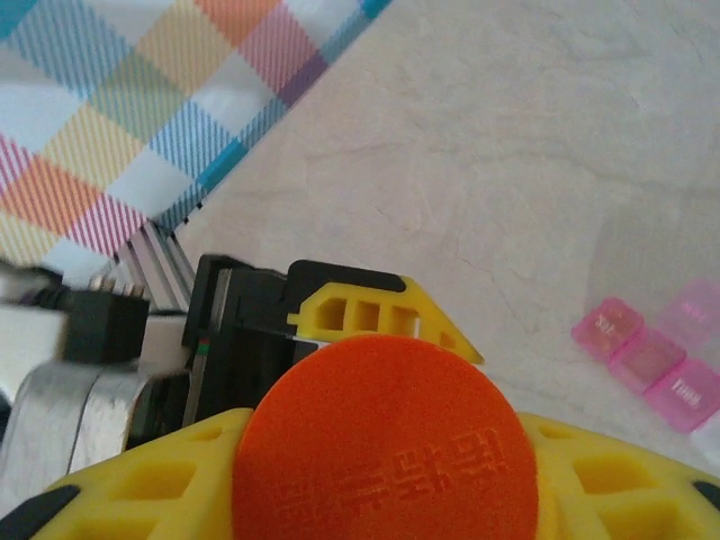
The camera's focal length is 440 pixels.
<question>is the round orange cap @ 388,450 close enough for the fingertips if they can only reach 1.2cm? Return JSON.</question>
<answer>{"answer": false}</answer>
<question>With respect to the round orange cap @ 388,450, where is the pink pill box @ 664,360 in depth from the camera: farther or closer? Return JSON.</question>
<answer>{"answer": "farther"}</answer>
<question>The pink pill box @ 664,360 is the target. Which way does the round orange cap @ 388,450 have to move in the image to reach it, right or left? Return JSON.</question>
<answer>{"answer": "right"}</answer>
